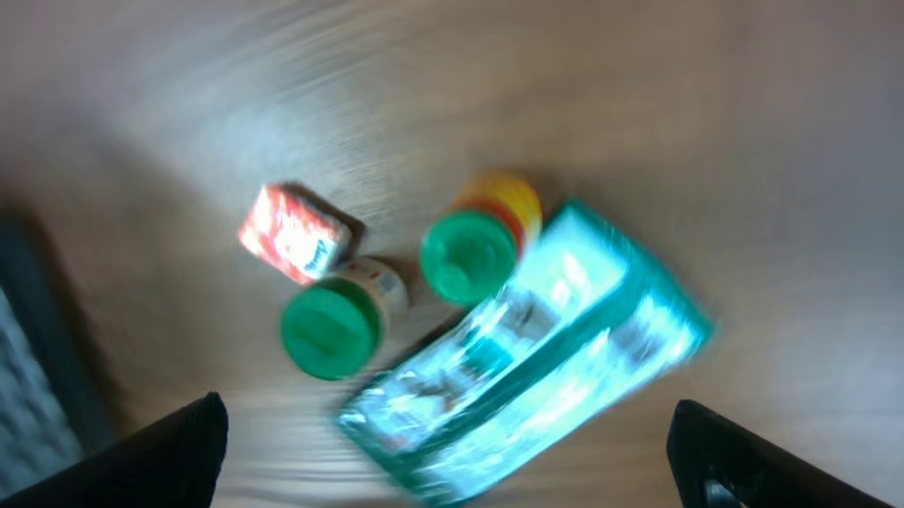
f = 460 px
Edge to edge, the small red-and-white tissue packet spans eight centimetres.
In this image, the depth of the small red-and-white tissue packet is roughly thirty-five centimetres.
